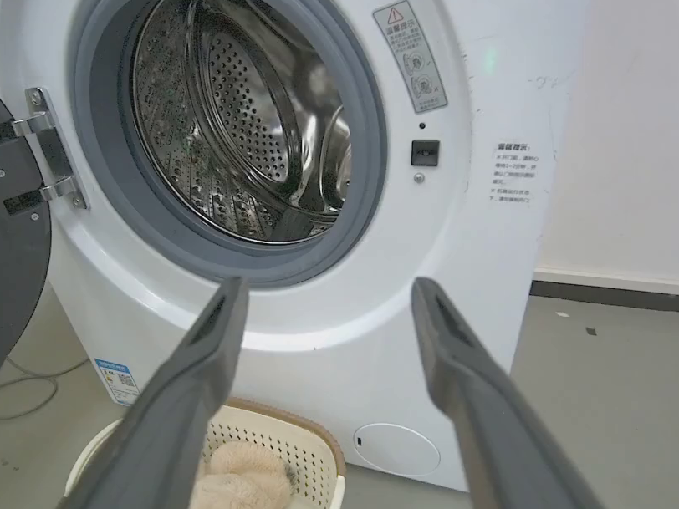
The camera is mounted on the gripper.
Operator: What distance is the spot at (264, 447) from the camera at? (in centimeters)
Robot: 54.9 centimeters
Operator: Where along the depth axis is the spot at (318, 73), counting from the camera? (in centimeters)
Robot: 70.5 centimeters
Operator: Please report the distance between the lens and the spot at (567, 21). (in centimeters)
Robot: 26.2 centimeters
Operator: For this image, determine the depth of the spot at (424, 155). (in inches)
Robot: 13.7 inches
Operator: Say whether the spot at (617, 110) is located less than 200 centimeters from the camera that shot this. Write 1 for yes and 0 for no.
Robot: 1
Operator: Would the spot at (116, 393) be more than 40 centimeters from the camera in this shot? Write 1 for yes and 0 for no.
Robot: 1
